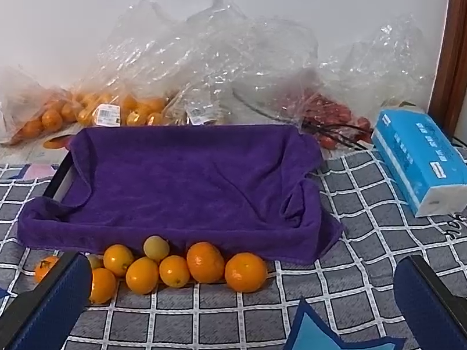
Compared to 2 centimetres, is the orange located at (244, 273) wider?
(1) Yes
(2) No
(1)
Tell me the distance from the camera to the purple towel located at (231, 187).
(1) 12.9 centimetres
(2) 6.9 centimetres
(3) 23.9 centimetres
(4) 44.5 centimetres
(4)
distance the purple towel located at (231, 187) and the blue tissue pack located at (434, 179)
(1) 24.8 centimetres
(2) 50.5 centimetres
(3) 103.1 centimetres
(1)
